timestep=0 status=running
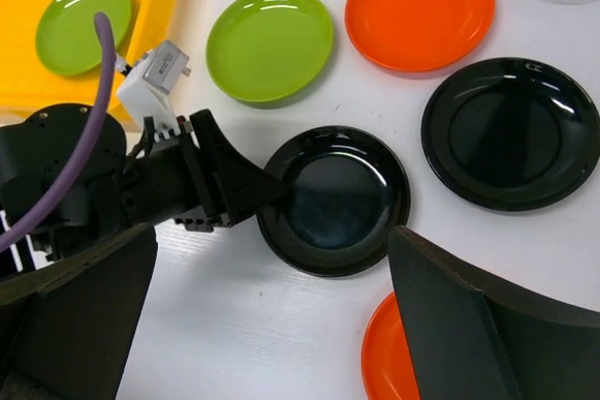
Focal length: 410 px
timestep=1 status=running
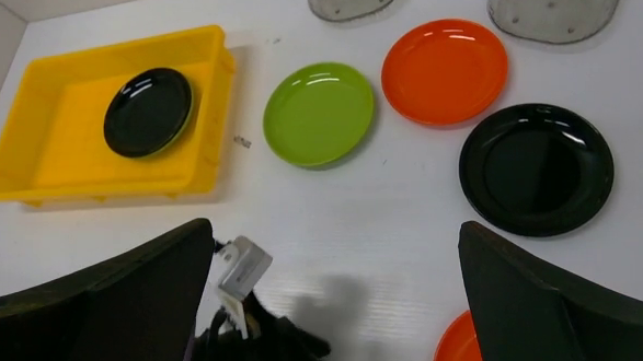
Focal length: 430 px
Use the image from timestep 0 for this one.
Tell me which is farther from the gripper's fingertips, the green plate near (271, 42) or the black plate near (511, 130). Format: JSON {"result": "green plate"}
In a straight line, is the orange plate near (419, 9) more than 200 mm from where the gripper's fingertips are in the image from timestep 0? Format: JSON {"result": true}
